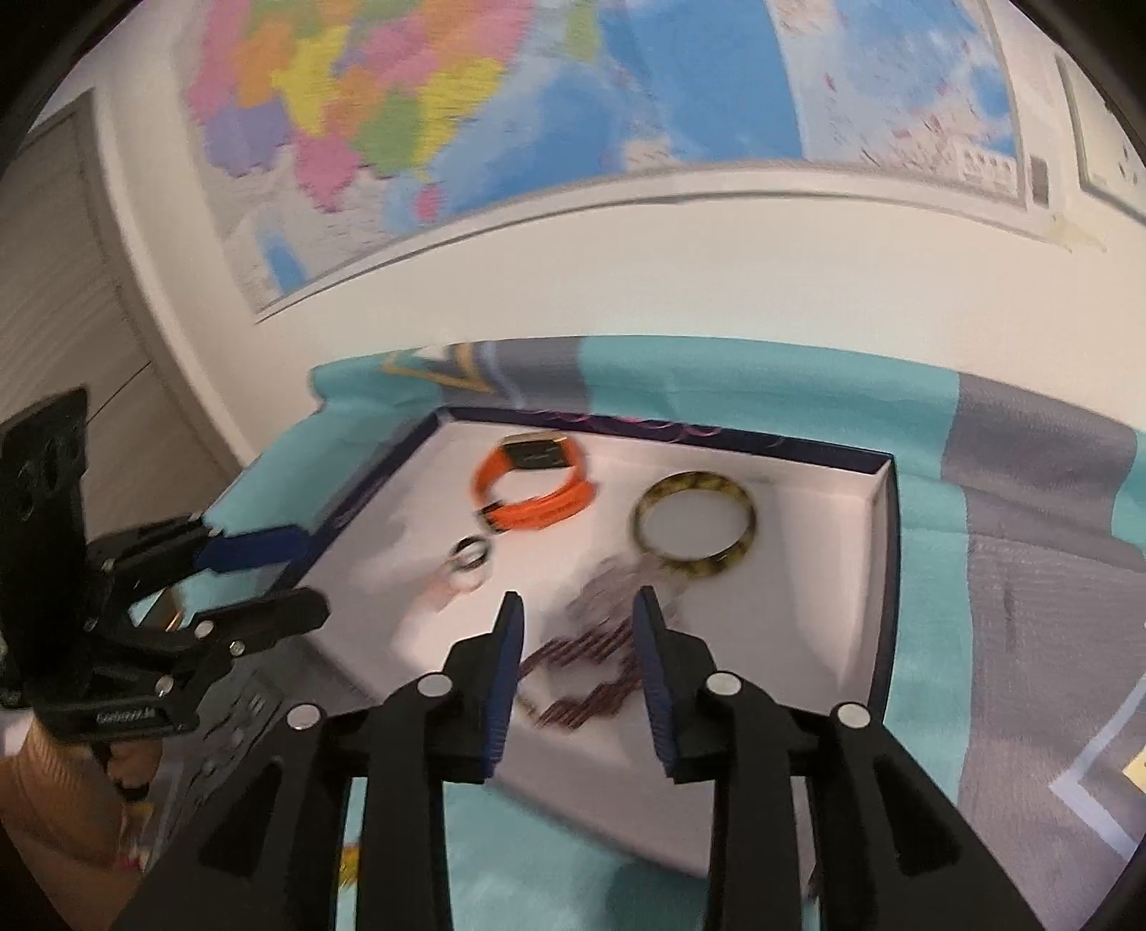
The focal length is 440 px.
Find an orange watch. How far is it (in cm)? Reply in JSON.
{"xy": [527, 450], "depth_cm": 26.3}
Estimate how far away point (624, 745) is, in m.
0.145
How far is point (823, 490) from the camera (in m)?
0.197
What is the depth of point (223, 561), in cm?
15.2
